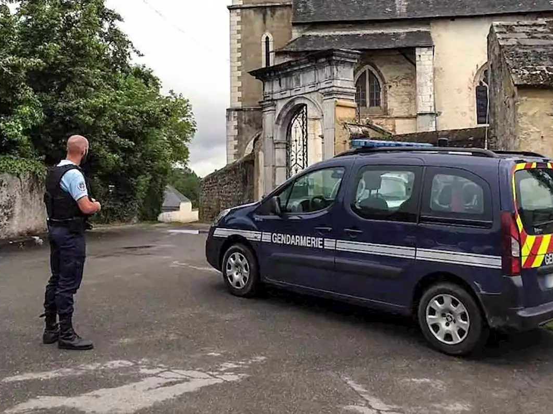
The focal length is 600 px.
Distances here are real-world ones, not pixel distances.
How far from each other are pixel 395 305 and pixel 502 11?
23.6m

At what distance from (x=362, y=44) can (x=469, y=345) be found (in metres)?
21.8

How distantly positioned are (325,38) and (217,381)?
23.4 m

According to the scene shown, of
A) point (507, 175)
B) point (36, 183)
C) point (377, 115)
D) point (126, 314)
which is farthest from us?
point (377, 115)

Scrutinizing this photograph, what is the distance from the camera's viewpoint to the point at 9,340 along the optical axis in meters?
5.55

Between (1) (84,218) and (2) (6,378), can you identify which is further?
(1) (84,218)

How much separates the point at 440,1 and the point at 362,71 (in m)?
5.23

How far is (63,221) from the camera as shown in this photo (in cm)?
522

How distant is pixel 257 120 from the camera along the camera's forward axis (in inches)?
1180

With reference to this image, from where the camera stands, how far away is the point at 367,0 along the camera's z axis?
2790 cm

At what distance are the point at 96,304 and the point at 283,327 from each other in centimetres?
249

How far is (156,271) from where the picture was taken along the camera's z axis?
9744 millimetres

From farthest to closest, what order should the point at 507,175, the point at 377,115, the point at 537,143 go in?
1. the point at 377,115
2. the point at 537,143
3. the point at 507,175

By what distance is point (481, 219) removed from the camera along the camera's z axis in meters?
5.17

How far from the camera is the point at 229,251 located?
7.57m

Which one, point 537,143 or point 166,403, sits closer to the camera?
point 166,403

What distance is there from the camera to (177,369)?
476 cm

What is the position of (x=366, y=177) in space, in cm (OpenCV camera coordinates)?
(94, -30, 622)

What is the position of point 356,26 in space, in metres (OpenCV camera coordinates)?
(3.57, -8.09, 26.71)

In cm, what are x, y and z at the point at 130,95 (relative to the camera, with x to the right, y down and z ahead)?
(-488, -373, 2002)

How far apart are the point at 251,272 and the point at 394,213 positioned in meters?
2.17

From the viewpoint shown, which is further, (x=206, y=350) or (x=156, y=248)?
(x=156, y=248)

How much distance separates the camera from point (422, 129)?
24440mm
